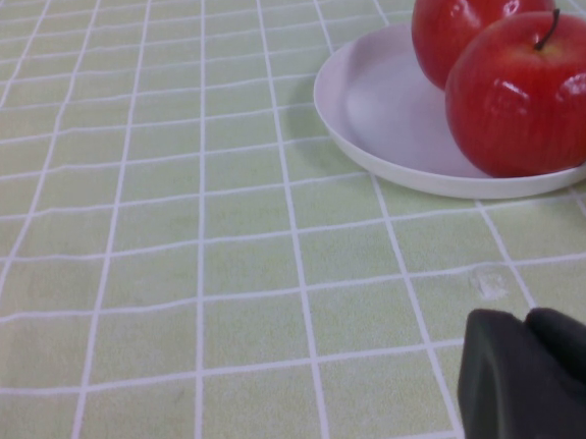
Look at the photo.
| 3D distance between the white plate near (383, 106) and pixel (200, 6) | 24.1 centimeters. |
| 3D distance between pixel (150, 34) and pixel (176, 313) | 31.4 centimeters. |
| 3D distance between pixel (408, 153) and pixel (231, 97) | 13.7 centimeters. |
| 3D distance between pixel (379, 57) and pixel (76, 103) | 21.7 centimeters. |
| depth at pixel (408, 153) | 35.7 centimeters. |
| sensor-to-white plate near (383, 106) distance | 39.4 centimeters. |
| pixel (76, 103) z distance from camera | 44.2 centimeters. |
| pixel (231, 97)/pixel (176, 313) closer to camera | Pixel (176, 313). |
